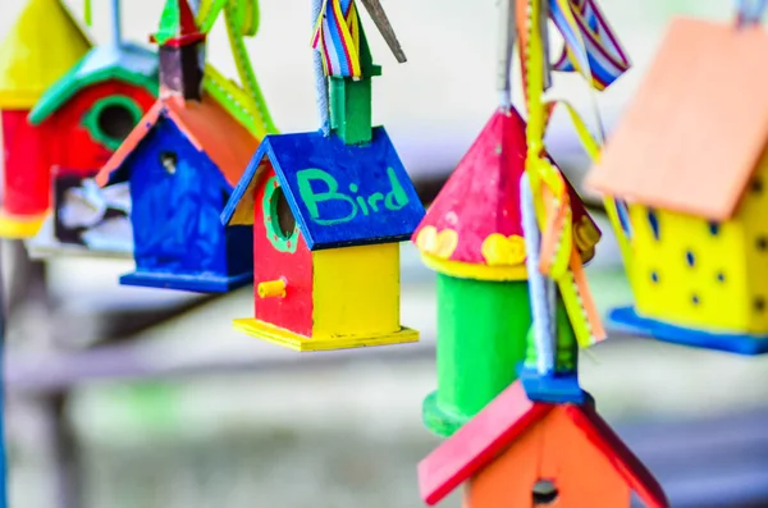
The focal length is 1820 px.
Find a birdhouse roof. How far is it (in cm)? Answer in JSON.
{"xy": [334, 188], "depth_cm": 87.6}
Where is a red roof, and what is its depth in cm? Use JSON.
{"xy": [492, 193], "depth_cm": 80.1}
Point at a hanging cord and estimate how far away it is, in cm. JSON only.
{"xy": [538, 282], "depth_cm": 77.1}
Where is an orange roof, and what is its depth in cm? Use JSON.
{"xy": [199, 132], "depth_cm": 95.5}
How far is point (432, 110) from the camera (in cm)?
132.1
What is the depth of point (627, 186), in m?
0.71
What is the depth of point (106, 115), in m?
1.08
